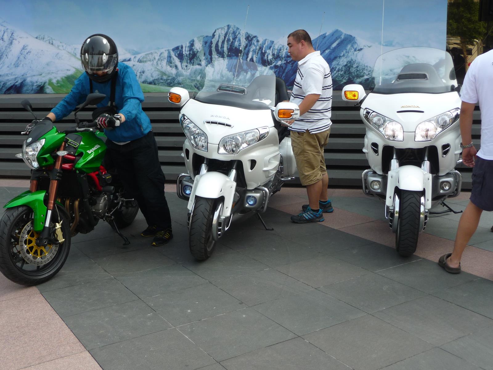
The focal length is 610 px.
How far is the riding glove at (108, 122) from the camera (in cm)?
429.0
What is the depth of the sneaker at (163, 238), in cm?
505.2
